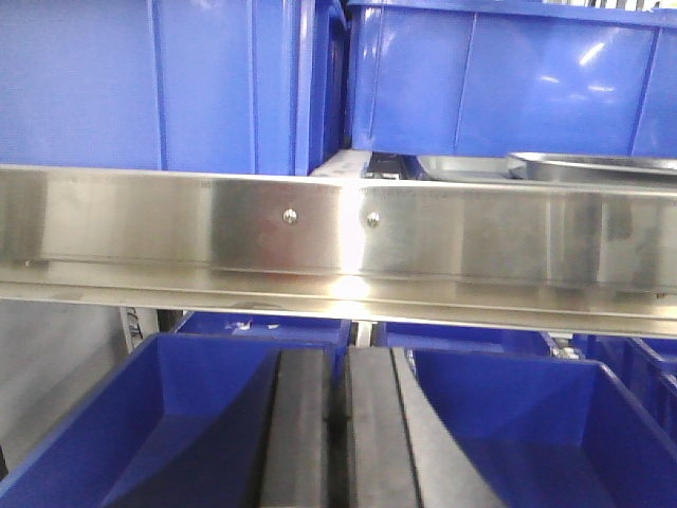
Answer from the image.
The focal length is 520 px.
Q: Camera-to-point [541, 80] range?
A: ~583mm.
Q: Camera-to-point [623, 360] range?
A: ~860mm.
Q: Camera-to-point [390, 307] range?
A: ~373mm.
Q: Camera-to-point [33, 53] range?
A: ~354mm.
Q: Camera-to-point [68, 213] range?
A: ~368mm.
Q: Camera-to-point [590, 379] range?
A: ~872mm.
